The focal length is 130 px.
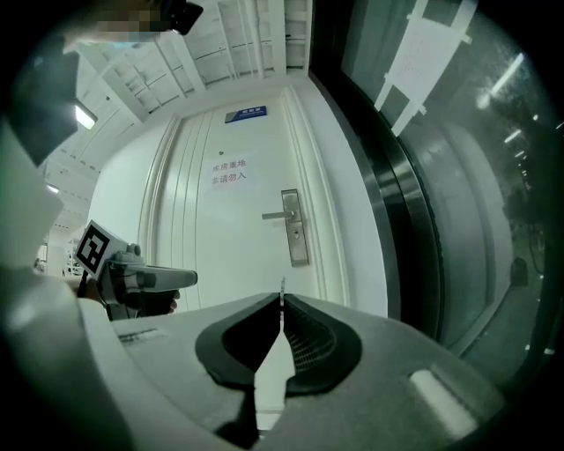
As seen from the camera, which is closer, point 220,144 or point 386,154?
point 386,154

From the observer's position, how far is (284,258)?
0.527 m

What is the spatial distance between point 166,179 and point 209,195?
37.4cm

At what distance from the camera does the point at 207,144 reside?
0.666 m

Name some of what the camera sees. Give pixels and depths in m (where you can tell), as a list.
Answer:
- lock plate (295, 227): 0.539 m
- thin key (283, 283)

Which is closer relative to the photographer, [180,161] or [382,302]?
[382,302]

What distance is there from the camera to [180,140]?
697mm

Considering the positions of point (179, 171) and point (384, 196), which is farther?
point (179, 171)

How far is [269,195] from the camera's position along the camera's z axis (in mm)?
582

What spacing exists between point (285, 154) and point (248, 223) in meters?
0.387

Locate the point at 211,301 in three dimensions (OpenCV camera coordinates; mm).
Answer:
(-316, 341, 498)

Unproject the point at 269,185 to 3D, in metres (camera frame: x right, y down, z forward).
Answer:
(-0.061, -0.180, 0.592)

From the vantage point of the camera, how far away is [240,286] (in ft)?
1.673

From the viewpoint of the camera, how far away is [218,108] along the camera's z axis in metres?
0.739

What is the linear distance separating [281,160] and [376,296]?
2.444 ft

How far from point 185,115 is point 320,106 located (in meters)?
1.018

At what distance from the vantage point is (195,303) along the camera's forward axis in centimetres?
49.5

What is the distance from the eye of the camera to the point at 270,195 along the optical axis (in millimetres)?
582
